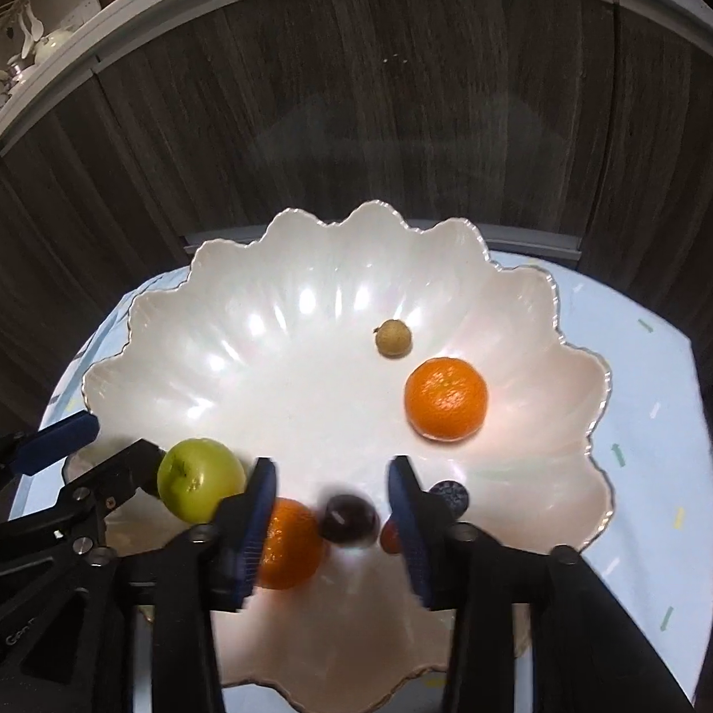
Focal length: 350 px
Which object has less sideways clearance from the picture's left border, the green apple or the blueberry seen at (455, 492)?
a: the blueberry
b: the green apple
b

If you cut out the blueberry and the green apple and pasted them in a row reversing their left-to-right order, which would be leftmost, the blueberry or the green apple?
a: the blueberry
b: the green apple
a

If you scatter-plot the objects' pixel coordinates on matplotlib's default y-up axes without inverting them, which of the small tan fruit seen at (394, 337) or the blueberry is plotted lower?
a: the small tan fruit
b: the blueberry
a

